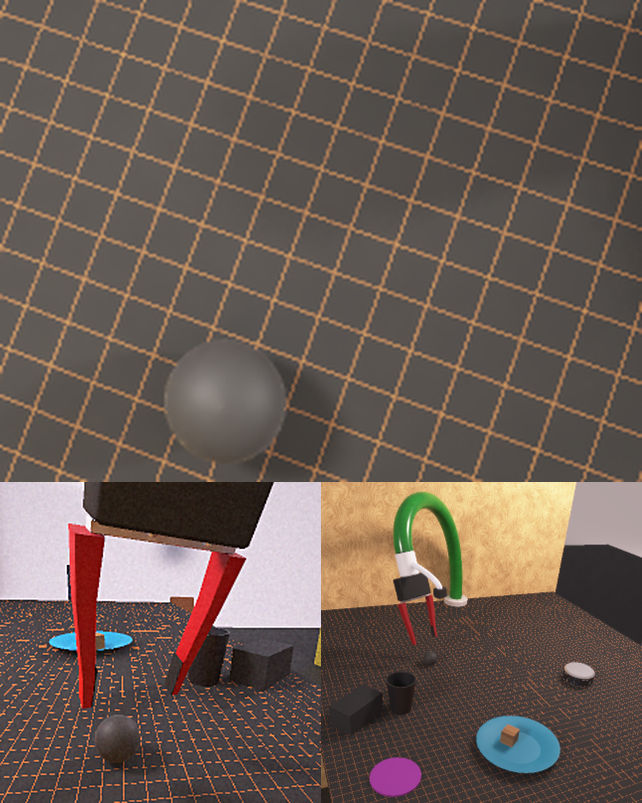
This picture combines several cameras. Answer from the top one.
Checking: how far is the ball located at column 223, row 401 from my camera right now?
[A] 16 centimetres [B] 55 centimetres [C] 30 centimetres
[A]
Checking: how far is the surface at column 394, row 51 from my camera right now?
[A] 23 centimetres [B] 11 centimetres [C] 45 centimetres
[A]
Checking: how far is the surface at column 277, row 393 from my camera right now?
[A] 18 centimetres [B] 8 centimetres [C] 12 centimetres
[A]
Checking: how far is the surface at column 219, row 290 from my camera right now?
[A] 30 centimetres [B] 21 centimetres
[B]
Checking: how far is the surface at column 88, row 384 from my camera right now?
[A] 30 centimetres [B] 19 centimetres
[B]
